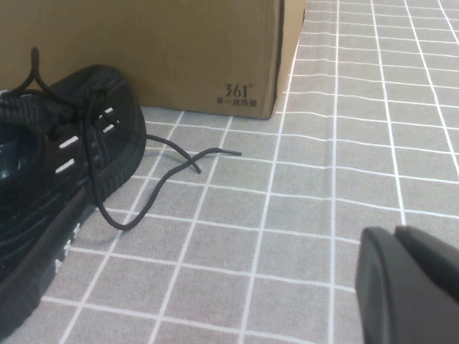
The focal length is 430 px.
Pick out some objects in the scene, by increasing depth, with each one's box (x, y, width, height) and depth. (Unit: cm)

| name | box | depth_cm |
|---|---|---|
| black shoe | [0, 48, 240, 291] | 28.5 |
| brown cardboard box | [0, 0, 306, 118] | 37.0 |

